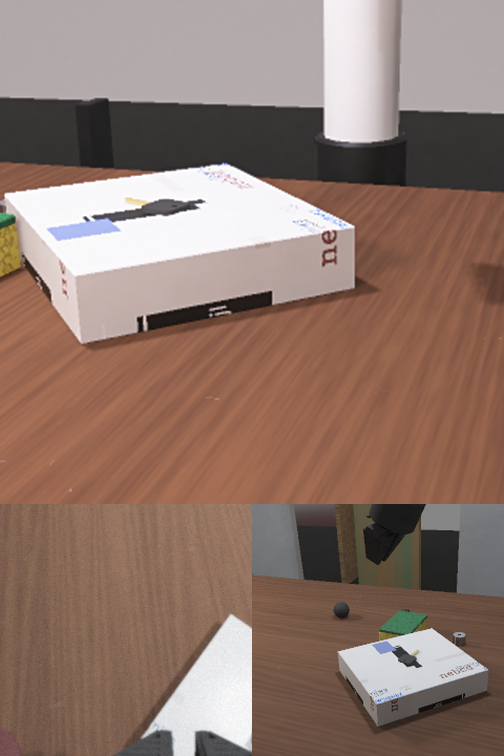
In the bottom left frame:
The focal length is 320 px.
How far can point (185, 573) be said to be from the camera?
418mm

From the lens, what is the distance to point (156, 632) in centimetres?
39.9

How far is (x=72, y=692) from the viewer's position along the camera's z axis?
390mm

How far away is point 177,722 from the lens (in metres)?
0.33
